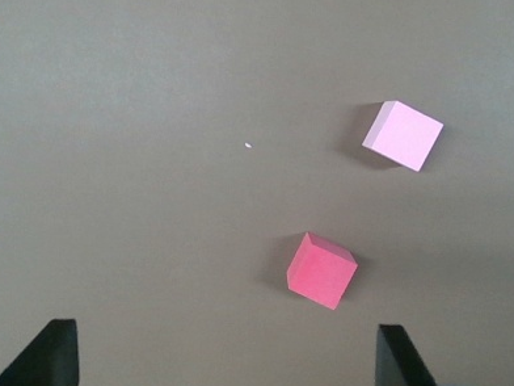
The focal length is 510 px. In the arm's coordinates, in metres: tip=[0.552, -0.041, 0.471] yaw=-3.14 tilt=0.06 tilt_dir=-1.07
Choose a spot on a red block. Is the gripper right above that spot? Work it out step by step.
Red block: at (321, 268)
Where the gripper would land: (263, 194)
Gap right in the picture ≈ 0.067 m
Gap up in the picture ≈ -0.080 m
Picture right, in the arm's axes = (cos(yaw), sin(yaw)) = (cos(-3.14), sin(-3.14)) = (-1.000, -0.002)
Picture up, in the arm's axes = (-sin(yaw), cos(yaw)) = (0.002, -1.000)
Move = gap right · picture right + gap up · picture up = 0.067 · (-1.000, -0.002) + (-0.080) · (0.002, -1.000) = (-0.067, 0.080) m
Target = tip + move = (0.552, -0.041) + (-0.067, 0.080) = (0.485, 0.039) m
Length of the move = √((-0.067)² + 0.080²) = 0.104 m
Lined up (within 0.02 m)? 0.104 ≥ 0.02, so no
